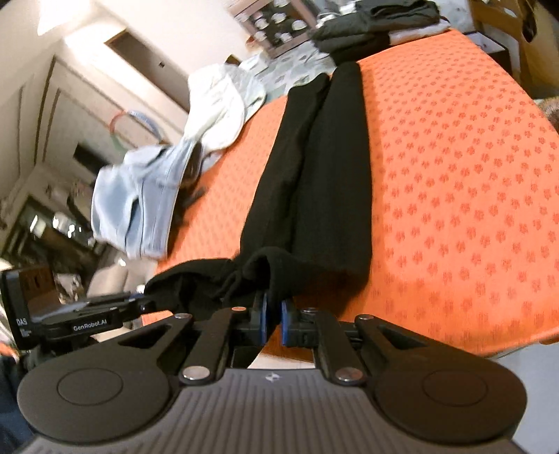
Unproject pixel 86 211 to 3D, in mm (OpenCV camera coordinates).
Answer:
(-3377, -469, 3762)

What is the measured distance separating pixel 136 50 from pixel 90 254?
3410mm

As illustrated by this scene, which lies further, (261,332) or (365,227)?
(365,227)

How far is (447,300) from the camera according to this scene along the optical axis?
0.667ft

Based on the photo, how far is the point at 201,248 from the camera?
1.689 ft

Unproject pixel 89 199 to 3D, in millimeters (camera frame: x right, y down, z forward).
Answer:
(-3268, -674, 3702)

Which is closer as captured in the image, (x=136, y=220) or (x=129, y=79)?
(x=136, y=220)

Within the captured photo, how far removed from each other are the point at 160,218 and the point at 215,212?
0.492 ft

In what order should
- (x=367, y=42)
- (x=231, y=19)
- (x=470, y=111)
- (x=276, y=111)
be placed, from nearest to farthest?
(x=470, y=111), (x=367, y=42), (x=276, y=111), (x=231, y=19)

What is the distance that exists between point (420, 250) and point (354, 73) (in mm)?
402

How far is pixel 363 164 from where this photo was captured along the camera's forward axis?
33.9 centimetres

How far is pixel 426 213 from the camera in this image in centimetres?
25.7

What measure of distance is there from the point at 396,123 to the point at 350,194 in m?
0.152

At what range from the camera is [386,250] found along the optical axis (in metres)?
0.269

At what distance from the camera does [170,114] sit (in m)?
2.659

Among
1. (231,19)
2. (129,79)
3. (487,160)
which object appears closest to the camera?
(487,160)

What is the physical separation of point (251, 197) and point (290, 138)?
131 mm

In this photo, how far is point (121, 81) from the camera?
2.161 metres

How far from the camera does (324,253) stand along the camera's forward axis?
288 mm

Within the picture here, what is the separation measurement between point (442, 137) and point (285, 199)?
23.5 centimetres

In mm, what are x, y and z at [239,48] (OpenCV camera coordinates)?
(-193, -998, 1108)

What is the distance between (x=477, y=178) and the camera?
0.228m

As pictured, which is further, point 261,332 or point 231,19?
point 231,19
